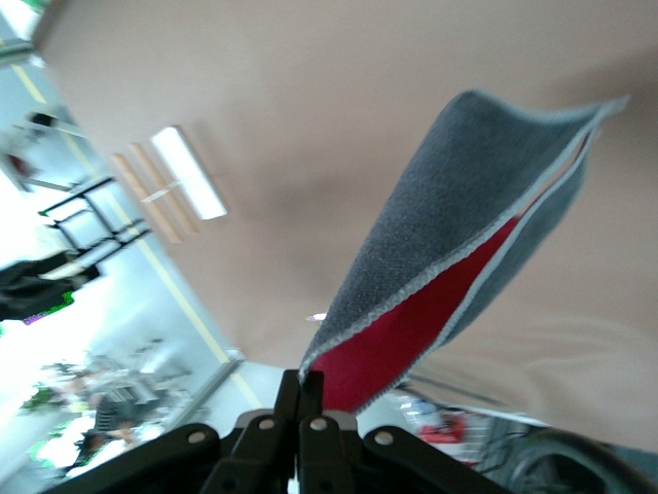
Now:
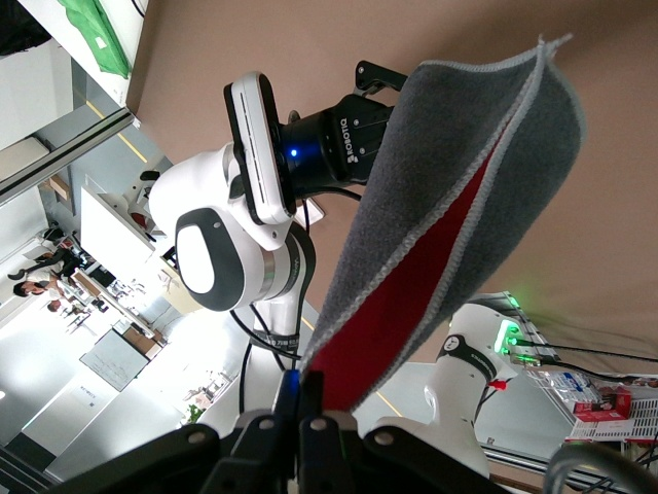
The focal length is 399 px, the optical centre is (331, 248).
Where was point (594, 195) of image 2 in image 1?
hidden
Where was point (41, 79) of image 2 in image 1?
out of view
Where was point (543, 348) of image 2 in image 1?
hidden
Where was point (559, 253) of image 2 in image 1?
hidden
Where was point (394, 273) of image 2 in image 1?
moved
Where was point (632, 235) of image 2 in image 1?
hidden
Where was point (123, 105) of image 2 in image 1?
[28, 39]
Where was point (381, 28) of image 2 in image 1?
[313, 59]
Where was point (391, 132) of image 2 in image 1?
moved
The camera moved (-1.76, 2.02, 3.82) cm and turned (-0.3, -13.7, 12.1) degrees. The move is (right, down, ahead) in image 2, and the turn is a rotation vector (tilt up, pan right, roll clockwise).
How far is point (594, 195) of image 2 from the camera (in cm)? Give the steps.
Match in image 1: hidden, so can't triangulate
Depth ≈ 58.5 cm
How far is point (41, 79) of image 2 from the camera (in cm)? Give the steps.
Match in image 1: out of view, so can't triangulate
Depth ≈ 228.5 cm
